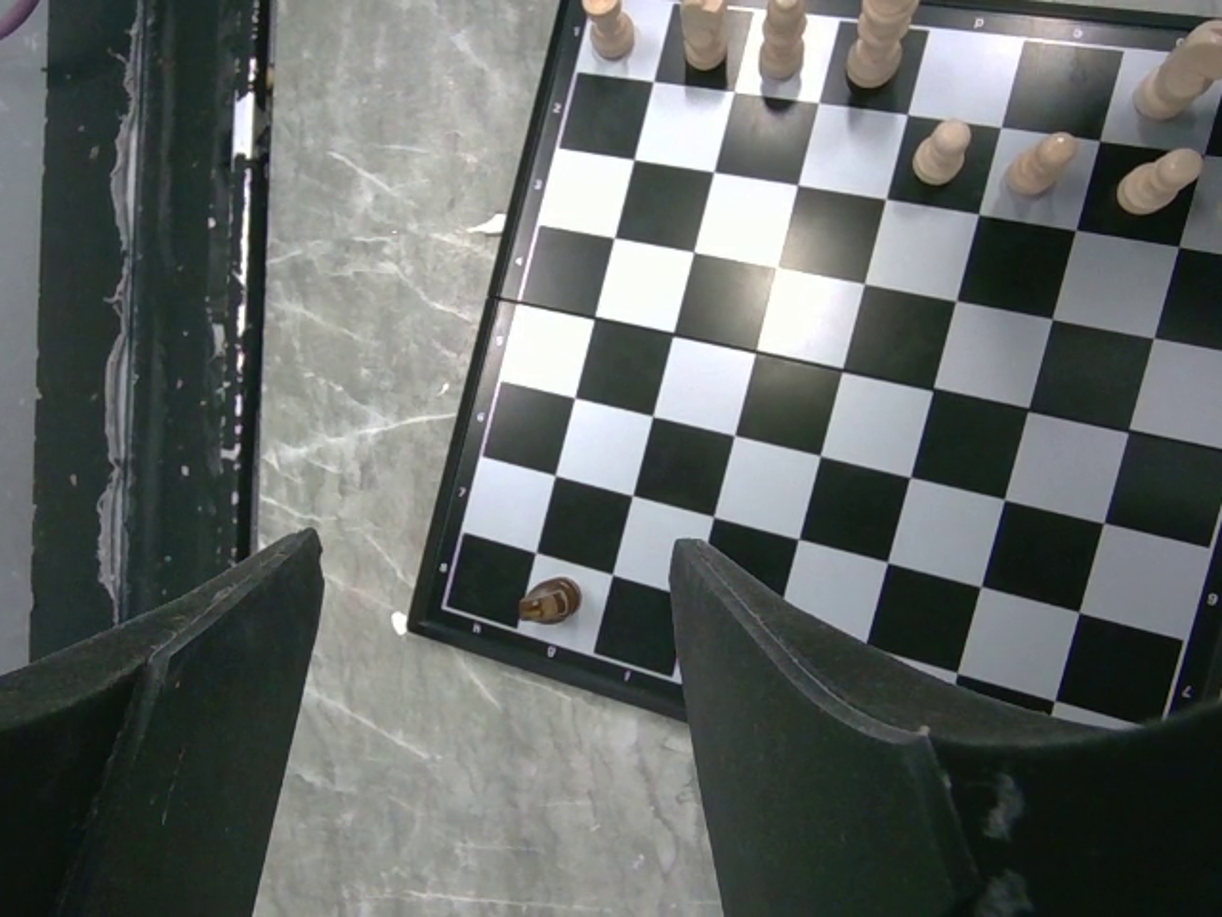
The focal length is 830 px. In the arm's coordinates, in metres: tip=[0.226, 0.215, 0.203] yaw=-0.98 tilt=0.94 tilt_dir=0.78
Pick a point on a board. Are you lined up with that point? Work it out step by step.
Board: pixel (837, 367)
Where the gripper would land if it went straight down: (628, 524)
Offset right in the picture ~ 0.078 m
Offset up in the picture ~ 0.057 m
Picture right, in the arm's axes = (cos(yaw), sin(yaw)) = (cos(-0.98), sin(-0.98)) = (0.557, -0.830)
Picture up, in the arm's axes = (-sin(yaw), cos(yaw)) = (0.830, 0.557)
Move = offset right * picture right + offset up * picture up = 0.078 * (0.557, -0.830) + 0.057 * (0.830, 0.557) = (0.091, -0.033) m
New position = tip + move = (0.226, 0.215) + (0.091, -0.033) = (0.317, 0.182) m
Distance to move = sqrt(0.091**2 + (-0.033)**2) = 0.097 m
Lined up (within 0.02 m)? 0.097 >= 0.02, so no
